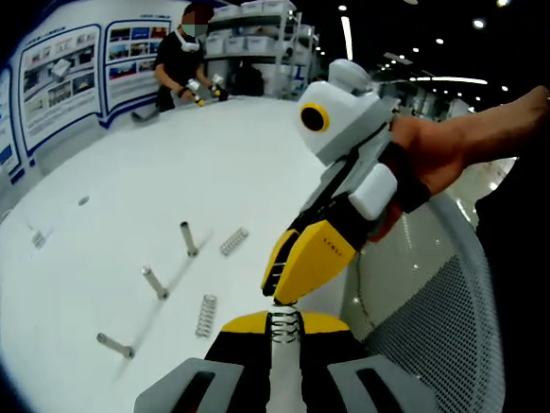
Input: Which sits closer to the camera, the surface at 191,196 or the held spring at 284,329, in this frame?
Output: held spring at 284,329
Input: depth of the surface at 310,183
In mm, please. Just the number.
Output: 453
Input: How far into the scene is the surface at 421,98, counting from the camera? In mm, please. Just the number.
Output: 4079
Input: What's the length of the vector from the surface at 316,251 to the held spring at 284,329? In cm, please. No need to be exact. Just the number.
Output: 5
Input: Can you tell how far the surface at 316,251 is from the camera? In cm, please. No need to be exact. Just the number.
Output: 10
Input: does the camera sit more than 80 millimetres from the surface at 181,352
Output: yes
